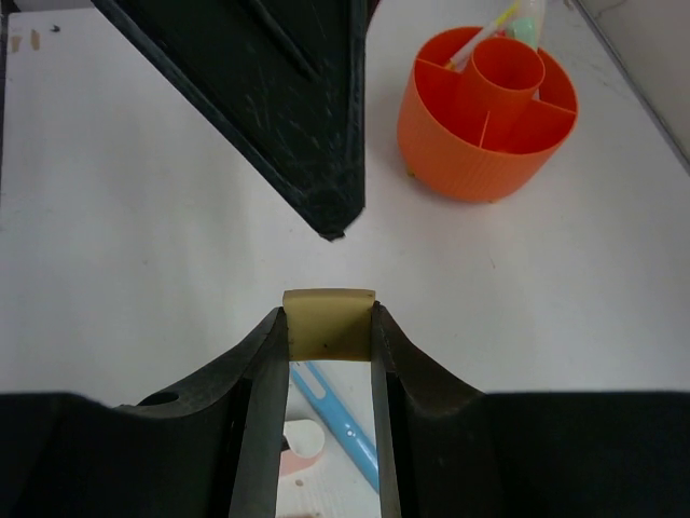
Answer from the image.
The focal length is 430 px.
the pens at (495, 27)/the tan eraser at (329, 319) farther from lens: pens
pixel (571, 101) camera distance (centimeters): 37.0
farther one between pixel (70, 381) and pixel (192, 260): pixel (192, 260)
